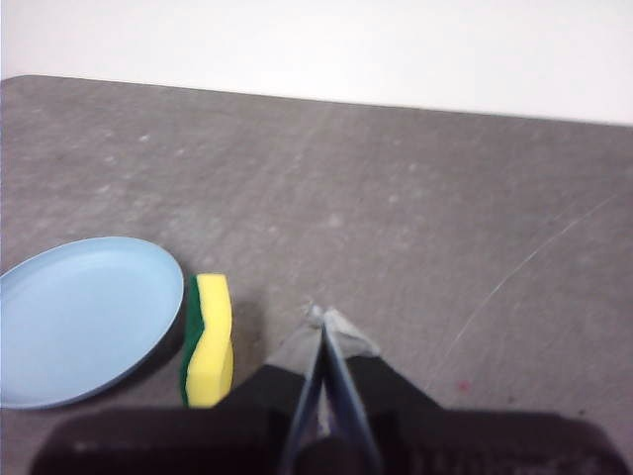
Depth reading at the plate @ (84,317) (cm)? Use a full sentence.
In camera coordinates, the plate @ (84,317) has a depth of 43.1 centimeters.
Depth reading at the surface at (126,224) (cm)? Use a full sentence.
In camera coordinates, the surface at (126,224) has a depth of 54.4 centimeters.
Depth reading at the sponge @ (209,339) (cm)? Use a full sentence.
In camera coordinates, the sponge @ (209,339) has a depth of 33.4 centimeters.
Depth reading at the surface at (430,361) (cm)? Use a full sentence.
In camera coordinates, the surface at (430,361) has a depth of 38.5 centimeters.
